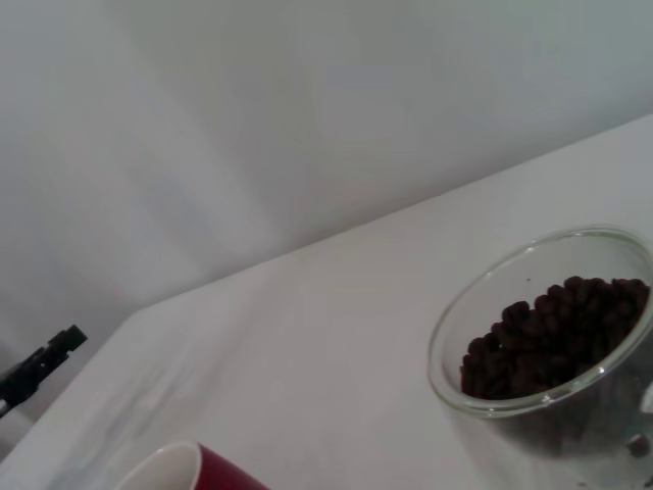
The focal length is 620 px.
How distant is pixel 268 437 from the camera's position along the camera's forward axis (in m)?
0.44

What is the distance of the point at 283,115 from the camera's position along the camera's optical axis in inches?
23.05

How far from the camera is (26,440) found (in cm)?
84.4

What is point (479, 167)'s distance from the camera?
21.32 inches

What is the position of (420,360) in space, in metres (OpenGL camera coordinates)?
(0.055, -0.072, -0.390)

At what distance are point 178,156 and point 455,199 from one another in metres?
0.32

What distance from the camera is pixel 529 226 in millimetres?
425

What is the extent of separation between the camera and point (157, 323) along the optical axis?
2.795 feet

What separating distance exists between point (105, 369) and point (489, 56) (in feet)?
2.15

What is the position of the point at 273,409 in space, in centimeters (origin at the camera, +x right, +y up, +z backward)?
(-4.5, -12.3, -46.7)

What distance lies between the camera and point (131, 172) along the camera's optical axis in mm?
730

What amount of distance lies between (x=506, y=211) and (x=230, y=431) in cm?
27.1

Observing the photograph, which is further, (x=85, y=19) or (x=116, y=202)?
(x=116, y=202)

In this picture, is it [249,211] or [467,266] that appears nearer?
[467,266]

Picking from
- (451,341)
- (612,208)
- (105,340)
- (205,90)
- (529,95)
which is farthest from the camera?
(105,340)

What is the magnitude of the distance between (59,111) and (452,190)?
0.45 meters

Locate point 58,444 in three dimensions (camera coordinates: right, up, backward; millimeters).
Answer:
(-328, -237, -746)

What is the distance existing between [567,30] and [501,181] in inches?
4.79

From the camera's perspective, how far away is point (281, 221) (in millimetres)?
690

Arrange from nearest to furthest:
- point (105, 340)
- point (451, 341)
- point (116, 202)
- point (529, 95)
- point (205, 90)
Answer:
1. point (451, 341)
2. point (529, 95)
3. point (205, 90)
4. point (116, 202)
5. point (105, 340)

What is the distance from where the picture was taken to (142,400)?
2.195 ft

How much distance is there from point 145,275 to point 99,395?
17.7 centimetres

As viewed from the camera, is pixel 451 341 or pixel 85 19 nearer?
pixel 451 341
